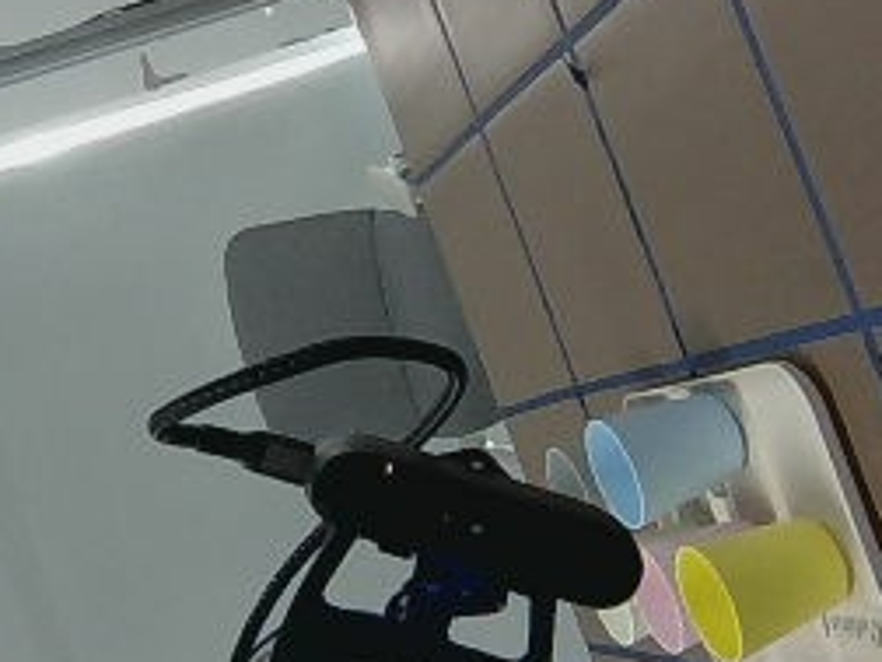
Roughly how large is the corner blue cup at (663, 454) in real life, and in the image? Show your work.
Actual size ≈ 10.6 cm
Edges: (595, 483), (737, 424)
Apparent size = √((737 - 595)² + (483 - 424)²) = 154 px
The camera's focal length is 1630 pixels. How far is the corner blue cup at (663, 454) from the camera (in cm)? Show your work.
Distance = focal length × actual size / apparent size = 1630 × 10.6 / 154 = 112.2 cm
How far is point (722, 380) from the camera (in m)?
1.058
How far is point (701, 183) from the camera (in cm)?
100.3
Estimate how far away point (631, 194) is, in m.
1.113
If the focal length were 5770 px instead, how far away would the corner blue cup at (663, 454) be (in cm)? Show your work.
Distance = focal length × actual size / apparent size = 5770 × 10.6 / 154 = 397.2 cm
